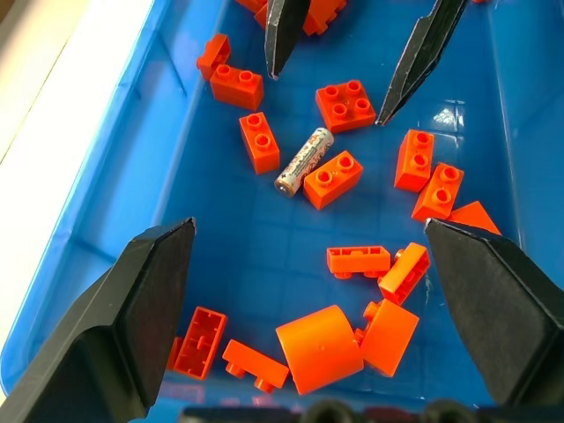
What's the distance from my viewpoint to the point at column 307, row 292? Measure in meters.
0.179 meters.

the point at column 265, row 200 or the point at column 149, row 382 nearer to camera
The point at column 149, row 382.

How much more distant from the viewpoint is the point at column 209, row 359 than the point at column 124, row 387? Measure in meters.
0.090 meters.

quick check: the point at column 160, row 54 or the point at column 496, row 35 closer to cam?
The point at column 160, row 54.

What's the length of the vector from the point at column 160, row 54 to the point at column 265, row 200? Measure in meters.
0.095 meters.

